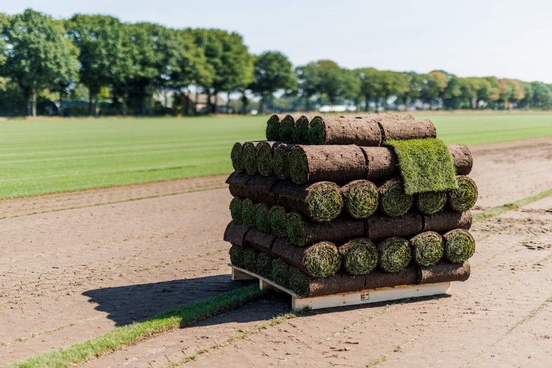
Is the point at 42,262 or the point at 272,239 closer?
the point at 272,239

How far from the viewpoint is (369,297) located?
8656mm

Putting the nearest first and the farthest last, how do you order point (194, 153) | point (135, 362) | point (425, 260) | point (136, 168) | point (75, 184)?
point (135, 362) < point (425, 260) < point (75, 184) < point (136, 168) < point (194, 153)

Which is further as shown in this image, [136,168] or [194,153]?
[194,153]

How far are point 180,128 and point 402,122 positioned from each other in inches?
1986

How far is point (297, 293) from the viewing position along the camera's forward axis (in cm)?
823

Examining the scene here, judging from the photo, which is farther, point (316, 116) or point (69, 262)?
point (69, 262)

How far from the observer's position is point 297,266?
8211mm

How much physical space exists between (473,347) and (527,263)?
4482mm

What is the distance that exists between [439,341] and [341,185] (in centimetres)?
257

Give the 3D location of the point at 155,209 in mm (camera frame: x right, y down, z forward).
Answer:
(-3366, 708, 16297)

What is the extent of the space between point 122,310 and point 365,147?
4.29m

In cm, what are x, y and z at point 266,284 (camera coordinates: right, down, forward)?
(-15, 159, 927)

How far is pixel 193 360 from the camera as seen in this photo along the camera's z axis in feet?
21.6

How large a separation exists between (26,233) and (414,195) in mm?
9000

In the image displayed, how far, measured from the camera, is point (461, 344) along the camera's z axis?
7.00m

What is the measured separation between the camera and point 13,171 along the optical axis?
2312 cm

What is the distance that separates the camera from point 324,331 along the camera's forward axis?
749 centimetres

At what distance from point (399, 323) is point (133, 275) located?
4.80 meters

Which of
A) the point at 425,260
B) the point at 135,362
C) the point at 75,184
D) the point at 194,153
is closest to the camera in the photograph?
the point at 135,362

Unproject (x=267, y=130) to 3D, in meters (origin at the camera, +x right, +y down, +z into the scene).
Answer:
(-0.14, -0.95, 10.27)

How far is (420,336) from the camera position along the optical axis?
24.0 ft

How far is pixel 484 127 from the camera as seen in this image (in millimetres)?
67812
